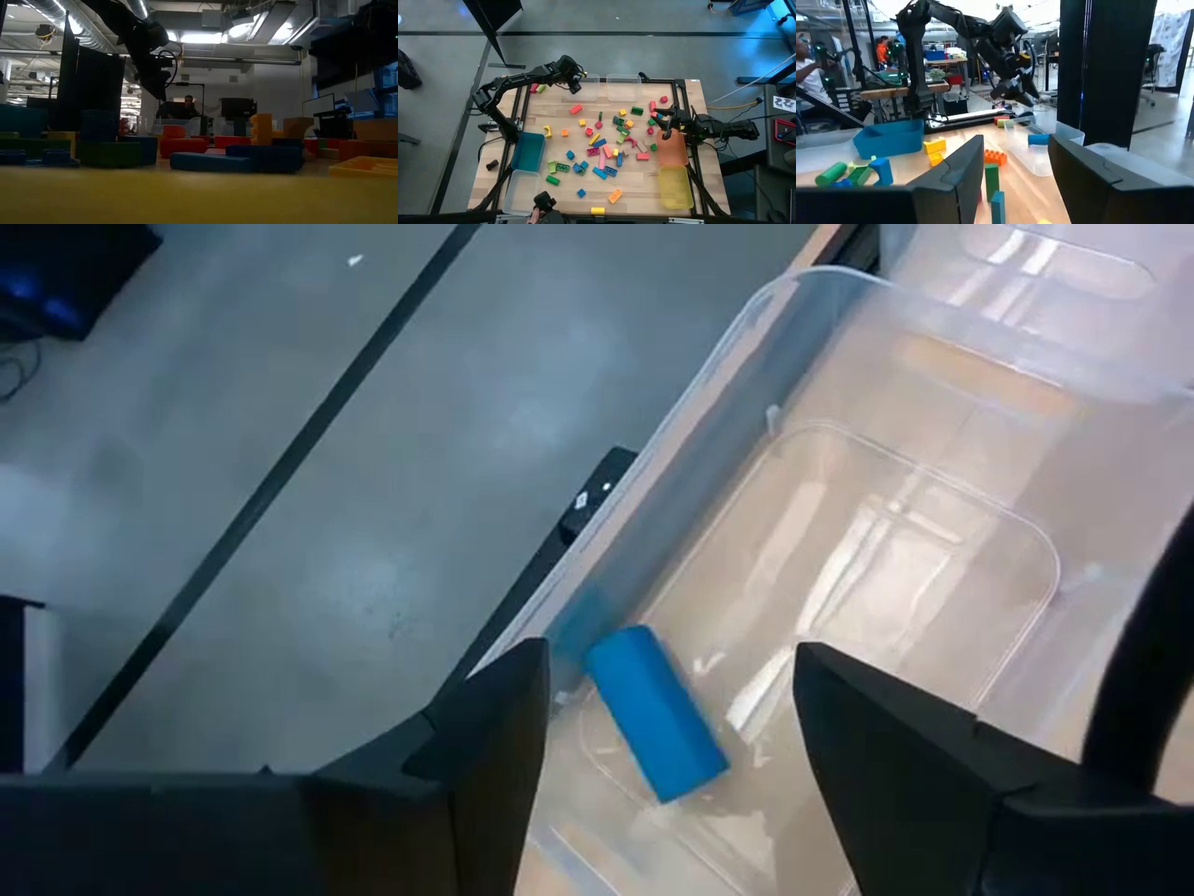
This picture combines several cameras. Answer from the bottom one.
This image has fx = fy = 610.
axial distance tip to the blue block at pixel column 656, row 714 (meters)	0.09
